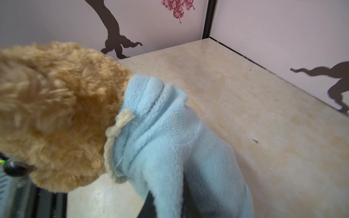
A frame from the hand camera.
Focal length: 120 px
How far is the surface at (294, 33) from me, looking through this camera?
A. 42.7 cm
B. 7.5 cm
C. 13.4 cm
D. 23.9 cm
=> A. 42.7 cm
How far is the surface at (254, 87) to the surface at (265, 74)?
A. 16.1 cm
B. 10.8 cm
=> B. 10.8 cm
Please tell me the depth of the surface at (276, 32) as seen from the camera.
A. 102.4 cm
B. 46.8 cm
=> B. 46.8 cm
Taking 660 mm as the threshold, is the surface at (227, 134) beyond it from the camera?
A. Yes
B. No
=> B. No
